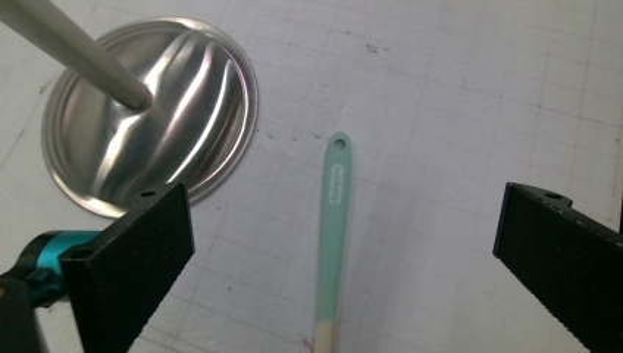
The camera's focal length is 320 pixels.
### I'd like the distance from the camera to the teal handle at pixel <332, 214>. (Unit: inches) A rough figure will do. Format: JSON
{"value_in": 7}

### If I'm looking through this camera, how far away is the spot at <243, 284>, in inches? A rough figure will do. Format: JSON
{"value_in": 7}

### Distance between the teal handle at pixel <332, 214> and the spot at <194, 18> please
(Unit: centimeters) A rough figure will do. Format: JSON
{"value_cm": 18}

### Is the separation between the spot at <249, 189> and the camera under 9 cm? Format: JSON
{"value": false}

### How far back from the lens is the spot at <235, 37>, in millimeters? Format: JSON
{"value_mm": 226}

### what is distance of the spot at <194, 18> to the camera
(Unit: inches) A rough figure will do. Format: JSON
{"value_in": 9}

